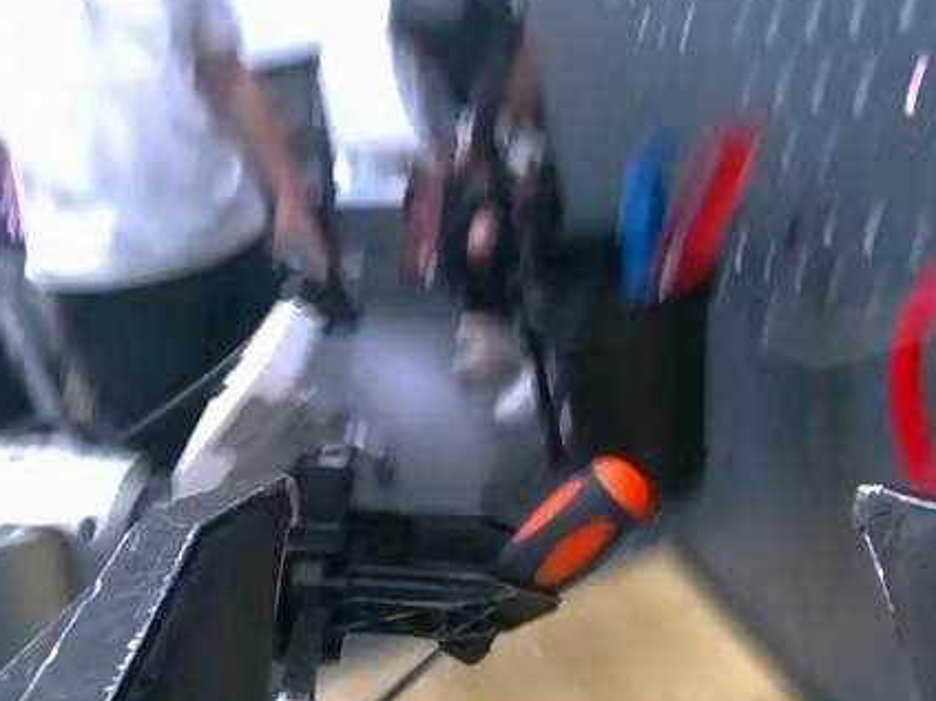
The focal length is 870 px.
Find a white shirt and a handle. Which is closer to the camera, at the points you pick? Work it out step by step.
White shirt: at (74, 9), depth ≈ 115.1 cm
Handle: at (591, 514), depth ≈ 28.8 cm
Compare the depths: 28.8 < 115.1
Answer: handle
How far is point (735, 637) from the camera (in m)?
0.54
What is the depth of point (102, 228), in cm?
124.2
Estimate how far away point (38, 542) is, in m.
0.24
